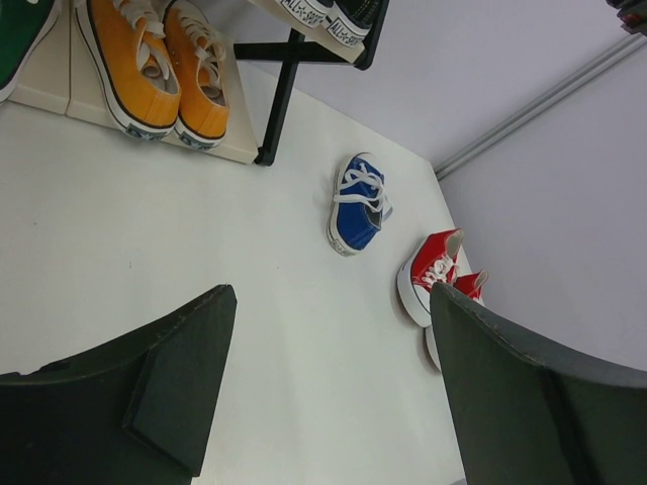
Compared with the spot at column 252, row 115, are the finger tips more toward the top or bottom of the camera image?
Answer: Bottom.
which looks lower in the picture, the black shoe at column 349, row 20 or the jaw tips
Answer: The jaw tips.
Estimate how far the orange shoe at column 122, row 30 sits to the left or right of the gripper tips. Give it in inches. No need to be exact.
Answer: Left: 9 inches.
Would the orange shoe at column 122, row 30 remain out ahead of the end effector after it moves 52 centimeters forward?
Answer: Nope.
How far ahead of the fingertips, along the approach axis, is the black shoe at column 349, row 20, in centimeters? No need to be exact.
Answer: Around 31 centimeters.
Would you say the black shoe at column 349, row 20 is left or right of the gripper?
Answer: Right.
